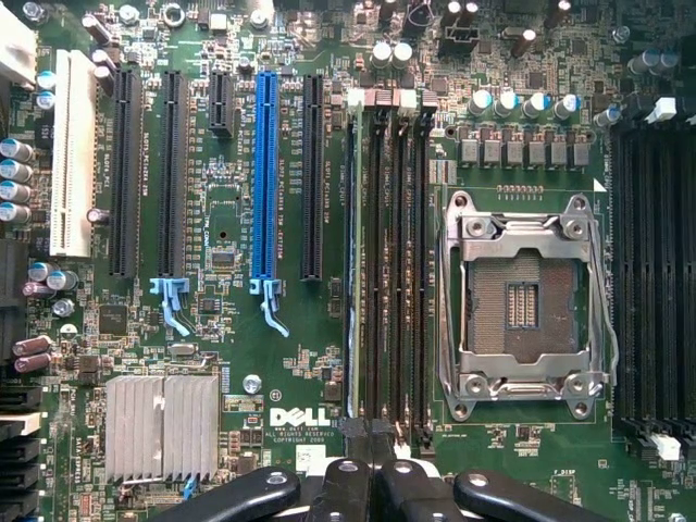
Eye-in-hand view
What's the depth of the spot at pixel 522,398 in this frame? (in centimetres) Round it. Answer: Maybe 19 cm.
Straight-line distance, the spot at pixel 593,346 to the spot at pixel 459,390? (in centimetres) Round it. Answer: Just about 7 cm.
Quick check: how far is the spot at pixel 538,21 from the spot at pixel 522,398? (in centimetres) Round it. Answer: The distance is about 18 cm.
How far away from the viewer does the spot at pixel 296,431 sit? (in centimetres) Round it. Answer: 19 cm from the camera.
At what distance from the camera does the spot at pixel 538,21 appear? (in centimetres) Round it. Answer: It's about 20 cm away.
